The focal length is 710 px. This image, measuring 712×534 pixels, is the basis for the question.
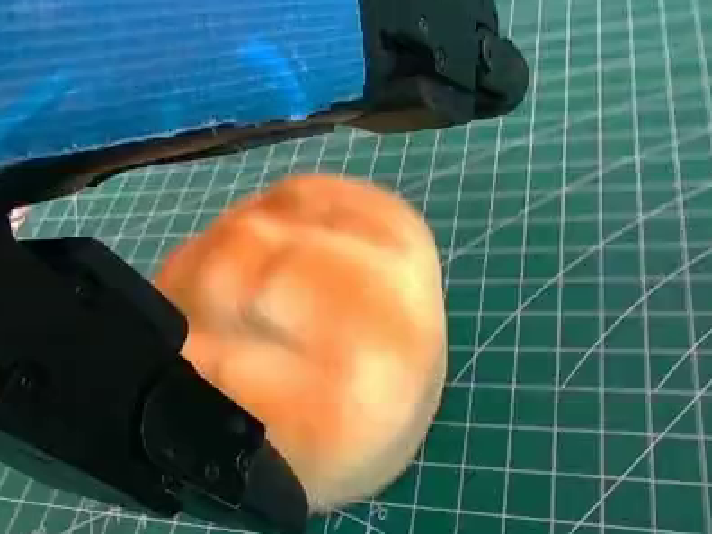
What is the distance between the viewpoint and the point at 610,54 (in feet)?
0.696

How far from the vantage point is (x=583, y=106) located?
20.3 cm

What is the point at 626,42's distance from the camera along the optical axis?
213 millimetres

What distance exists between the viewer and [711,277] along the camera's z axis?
0.160 m

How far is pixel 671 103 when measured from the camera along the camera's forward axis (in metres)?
0.193

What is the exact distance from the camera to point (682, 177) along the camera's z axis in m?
0.178

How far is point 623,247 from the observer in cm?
17.3
